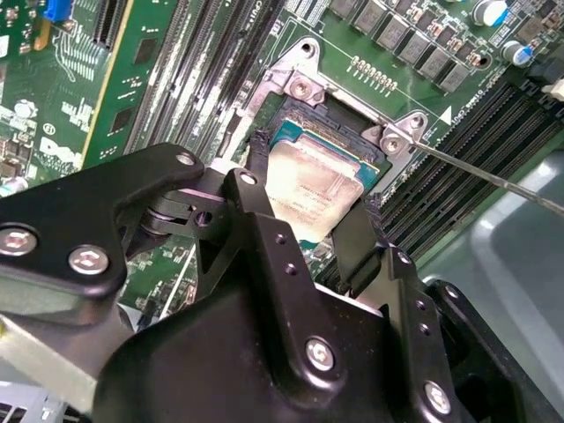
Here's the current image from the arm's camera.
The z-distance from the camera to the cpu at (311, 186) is 5.8 in.
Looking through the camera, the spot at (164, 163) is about 3.8 in away.
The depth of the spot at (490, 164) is 6.2 in.
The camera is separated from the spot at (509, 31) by 5.1 in.
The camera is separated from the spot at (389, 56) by 5.3 in.
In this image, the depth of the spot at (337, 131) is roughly 5.9 in.
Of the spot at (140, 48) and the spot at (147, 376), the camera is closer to the spot at (147, 376).
